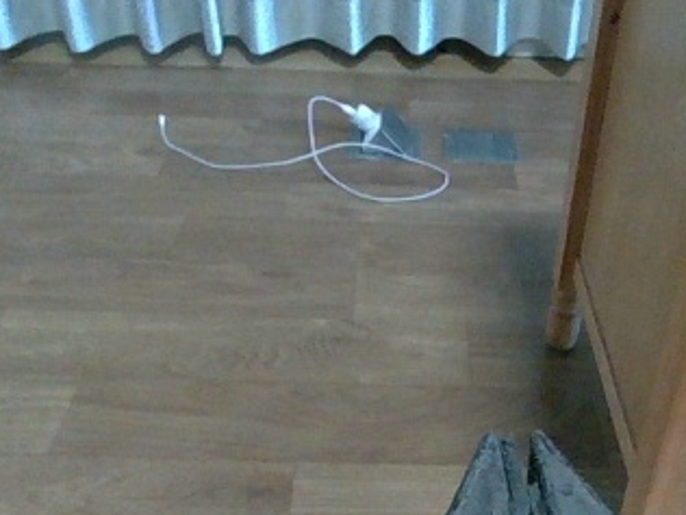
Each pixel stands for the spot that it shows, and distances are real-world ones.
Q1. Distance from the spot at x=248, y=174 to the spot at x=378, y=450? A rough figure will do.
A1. They're about 60 centimeters apart.

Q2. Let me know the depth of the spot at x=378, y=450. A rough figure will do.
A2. Roughly 83 centimeters from the viewpoint.

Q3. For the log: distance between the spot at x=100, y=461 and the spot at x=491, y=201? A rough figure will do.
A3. It's about 67 centimeters.

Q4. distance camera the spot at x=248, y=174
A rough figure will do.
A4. Its depth is about 131 centimeters.

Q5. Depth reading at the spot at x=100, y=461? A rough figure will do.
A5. Estimated at 83 centimeters.

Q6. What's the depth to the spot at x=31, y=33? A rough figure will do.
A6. It's roughly 169 centimeters from the lens.

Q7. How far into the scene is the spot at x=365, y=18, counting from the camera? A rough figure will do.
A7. The spot at x=365, y=18 sits about 165 centimeters away.

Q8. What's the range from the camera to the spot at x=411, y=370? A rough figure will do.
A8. 93 centimeters or so.

